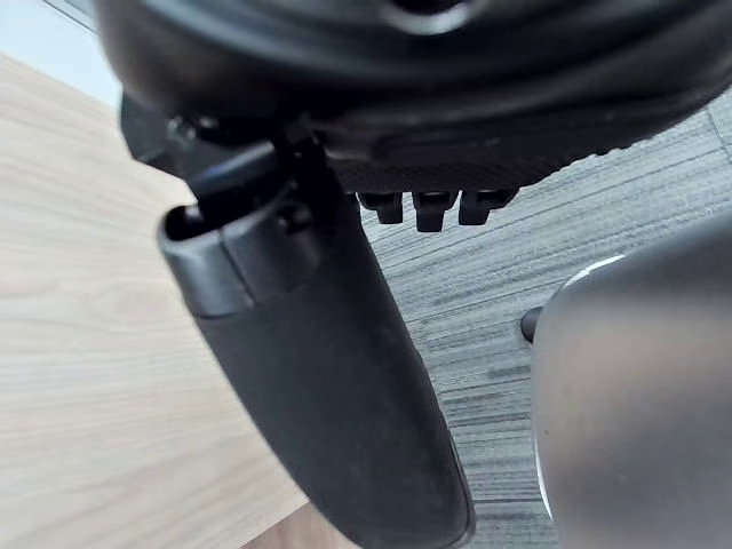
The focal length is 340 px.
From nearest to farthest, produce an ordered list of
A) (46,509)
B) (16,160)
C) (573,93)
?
(573,93) → (46,509) → (16,160)

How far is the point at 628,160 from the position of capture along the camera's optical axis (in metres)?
0.540

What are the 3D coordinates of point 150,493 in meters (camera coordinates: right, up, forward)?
(-0.177, -0.172, 0.272)

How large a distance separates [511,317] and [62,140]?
61.4 cm

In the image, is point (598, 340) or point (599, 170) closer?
point (598, 340)

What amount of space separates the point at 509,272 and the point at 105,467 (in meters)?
0.578

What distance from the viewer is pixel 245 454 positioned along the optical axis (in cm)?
35.7

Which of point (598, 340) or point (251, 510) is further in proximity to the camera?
point (251, 510)

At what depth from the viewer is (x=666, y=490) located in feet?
0.329

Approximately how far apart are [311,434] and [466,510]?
0.047 m

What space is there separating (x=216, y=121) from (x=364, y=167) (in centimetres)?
2.4

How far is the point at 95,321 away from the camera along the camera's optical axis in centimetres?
27.4

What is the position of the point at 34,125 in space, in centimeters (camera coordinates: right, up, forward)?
(-27.2, 12.3, 27.3)

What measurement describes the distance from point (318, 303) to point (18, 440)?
29.0 centimetres

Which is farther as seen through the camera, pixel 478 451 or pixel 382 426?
pixel 478 451

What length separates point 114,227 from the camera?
30.7 cm

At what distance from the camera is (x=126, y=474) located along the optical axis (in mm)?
262

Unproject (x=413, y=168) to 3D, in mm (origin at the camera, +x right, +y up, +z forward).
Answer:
(7, 20, 62)

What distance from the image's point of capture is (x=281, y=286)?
0.161 feet

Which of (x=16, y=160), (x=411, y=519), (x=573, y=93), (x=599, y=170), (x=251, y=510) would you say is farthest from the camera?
(x=599, y=170)

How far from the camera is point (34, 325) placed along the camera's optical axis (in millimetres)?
240

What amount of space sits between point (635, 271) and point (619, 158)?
540mm

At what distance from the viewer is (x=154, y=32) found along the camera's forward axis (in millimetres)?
38
